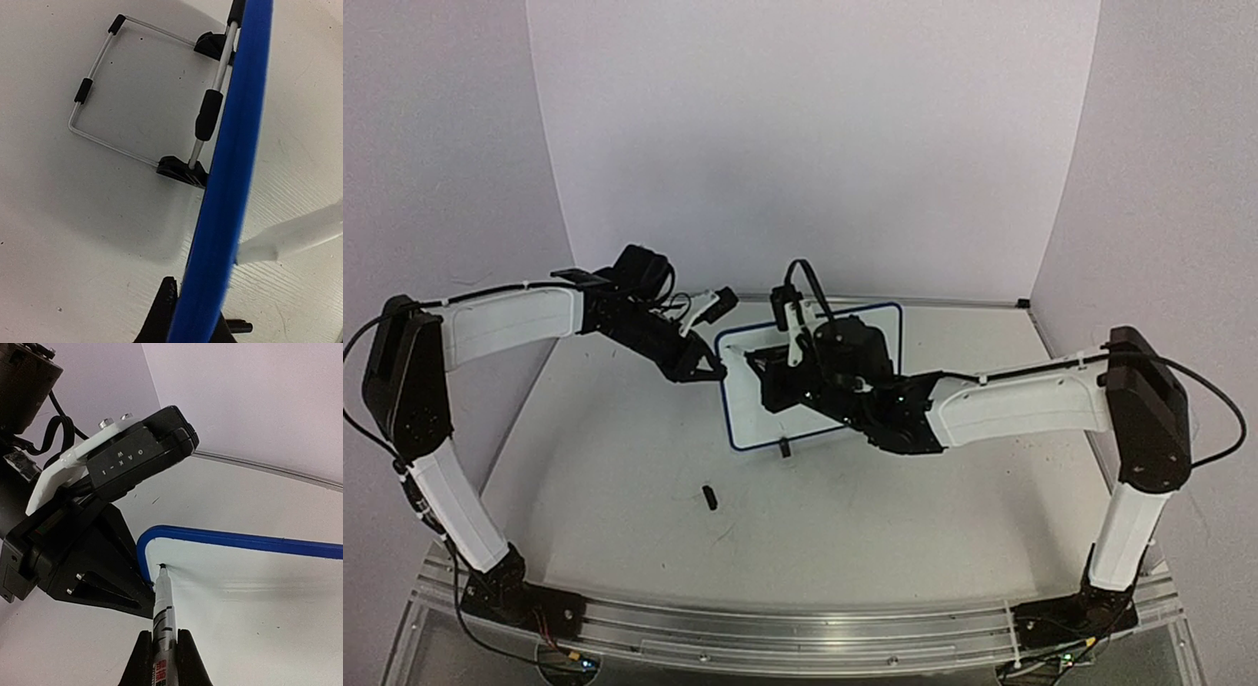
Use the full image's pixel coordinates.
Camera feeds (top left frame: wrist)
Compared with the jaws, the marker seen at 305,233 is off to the right.
